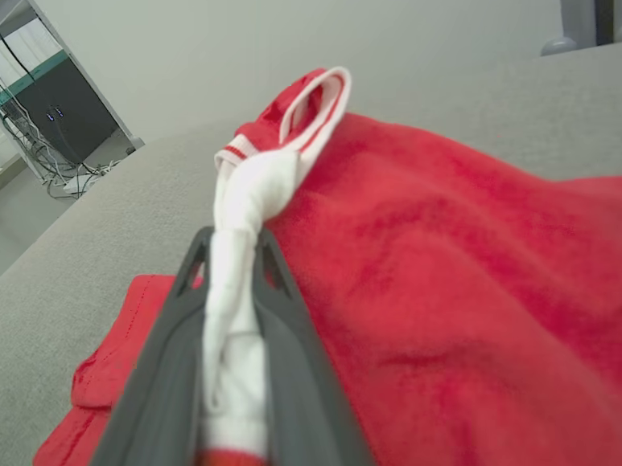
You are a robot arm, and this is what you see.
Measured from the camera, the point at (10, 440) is 0.216 m away.
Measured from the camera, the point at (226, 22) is 0.698 m away.
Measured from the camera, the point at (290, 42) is 0.683 m away.
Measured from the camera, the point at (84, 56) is 0.908 m away.
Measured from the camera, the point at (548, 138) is 0.236 m away.
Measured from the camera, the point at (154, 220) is 0.348 m away.
